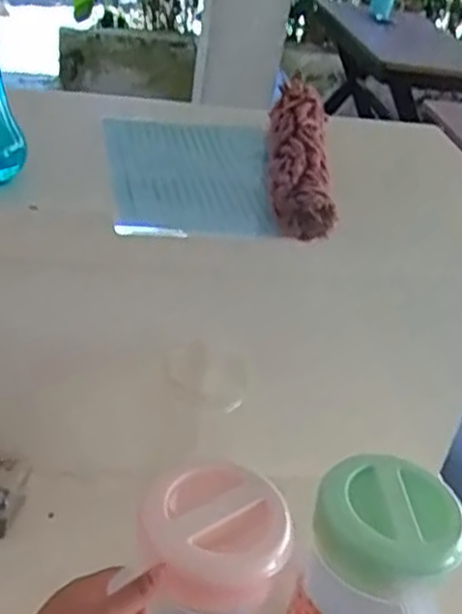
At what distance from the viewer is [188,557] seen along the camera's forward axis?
1.911 ft

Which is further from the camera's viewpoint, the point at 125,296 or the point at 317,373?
the point at 317,373

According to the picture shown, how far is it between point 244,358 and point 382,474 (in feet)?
0.815

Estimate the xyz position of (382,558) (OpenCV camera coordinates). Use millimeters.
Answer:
(125, 209, 632)

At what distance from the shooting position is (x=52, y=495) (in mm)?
896

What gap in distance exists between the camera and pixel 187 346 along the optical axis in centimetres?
85.1

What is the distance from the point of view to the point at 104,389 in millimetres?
864

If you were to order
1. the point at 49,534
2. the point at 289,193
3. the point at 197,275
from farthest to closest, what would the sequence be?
the point at 49,534, the point at 197,275, the point at 289,193

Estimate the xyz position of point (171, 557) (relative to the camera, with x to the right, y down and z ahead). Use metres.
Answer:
(-0.046, 0.195, 0.582)

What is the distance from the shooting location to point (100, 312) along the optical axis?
810 mm

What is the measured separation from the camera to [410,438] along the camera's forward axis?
1.001m

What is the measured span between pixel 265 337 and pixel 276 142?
228mm

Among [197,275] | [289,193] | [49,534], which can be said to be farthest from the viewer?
[49,534]

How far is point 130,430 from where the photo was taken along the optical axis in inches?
35.25

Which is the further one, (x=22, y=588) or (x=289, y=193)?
(x=22, y=588)

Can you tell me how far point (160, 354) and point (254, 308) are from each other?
0.389 ft

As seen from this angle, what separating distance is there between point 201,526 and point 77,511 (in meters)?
0.343

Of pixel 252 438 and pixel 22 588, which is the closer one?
pixel 22 588

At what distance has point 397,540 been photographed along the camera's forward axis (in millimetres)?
638

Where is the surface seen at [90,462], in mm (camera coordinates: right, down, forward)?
(-171, 190, 906)

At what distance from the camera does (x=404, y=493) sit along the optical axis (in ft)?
2.206

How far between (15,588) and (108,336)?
1.022ft

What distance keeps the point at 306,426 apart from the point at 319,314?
158 mm
